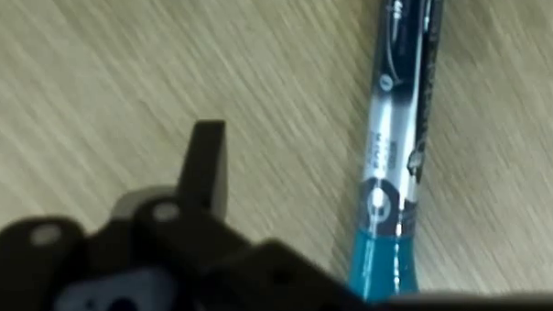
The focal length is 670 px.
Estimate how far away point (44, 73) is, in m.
0.18
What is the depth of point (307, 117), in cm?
18.6
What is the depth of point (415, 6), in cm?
16.0
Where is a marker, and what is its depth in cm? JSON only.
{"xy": [381, 277], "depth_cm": 19.3}
